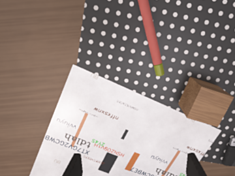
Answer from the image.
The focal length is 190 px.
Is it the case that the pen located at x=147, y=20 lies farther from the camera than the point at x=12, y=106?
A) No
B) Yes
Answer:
A)
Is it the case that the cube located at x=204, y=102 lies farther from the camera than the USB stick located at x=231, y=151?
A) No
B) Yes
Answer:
A)
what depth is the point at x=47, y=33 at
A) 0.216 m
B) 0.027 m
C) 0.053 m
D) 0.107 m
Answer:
A)
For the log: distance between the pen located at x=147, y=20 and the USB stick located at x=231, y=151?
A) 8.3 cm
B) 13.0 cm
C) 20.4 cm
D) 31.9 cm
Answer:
C)
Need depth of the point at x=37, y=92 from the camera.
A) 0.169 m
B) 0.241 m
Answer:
B)
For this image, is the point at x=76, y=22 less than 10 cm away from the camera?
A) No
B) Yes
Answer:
A)
